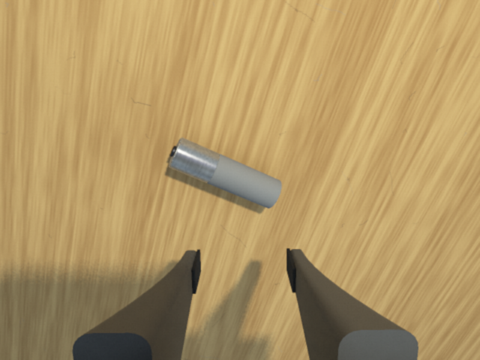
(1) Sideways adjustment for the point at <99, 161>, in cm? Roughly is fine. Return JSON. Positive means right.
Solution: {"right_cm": -6}
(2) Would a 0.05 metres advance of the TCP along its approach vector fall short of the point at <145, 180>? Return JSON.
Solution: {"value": false}
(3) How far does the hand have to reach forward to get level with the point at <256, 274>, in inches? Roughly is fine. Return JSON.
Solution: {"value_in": 2}
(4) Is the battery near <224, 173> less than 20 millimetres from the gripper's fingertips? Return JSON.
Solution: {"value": false}
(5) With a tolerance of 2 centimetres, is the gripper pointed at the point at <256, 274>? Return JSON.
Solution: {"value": false}
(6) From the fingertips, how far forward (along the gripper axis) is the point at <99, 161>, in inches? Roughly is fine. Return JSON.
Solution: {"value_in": 1}
